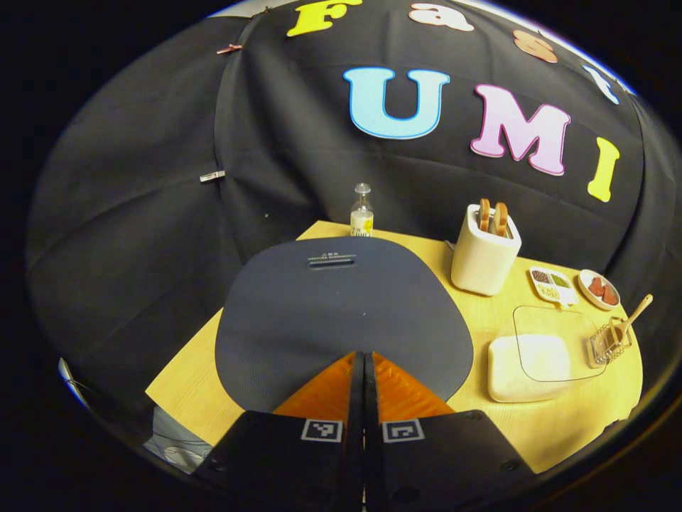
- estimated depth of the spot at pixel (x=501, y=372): 23.9 centimeters
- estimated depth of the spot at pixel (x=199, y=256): 75.9 centimeters
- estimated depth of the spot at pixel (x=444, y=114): 49.1 centimeters
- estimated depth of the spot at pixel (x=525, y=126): 39.7 centimeters
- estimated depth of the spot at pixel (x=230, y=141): 71.0 centimeters
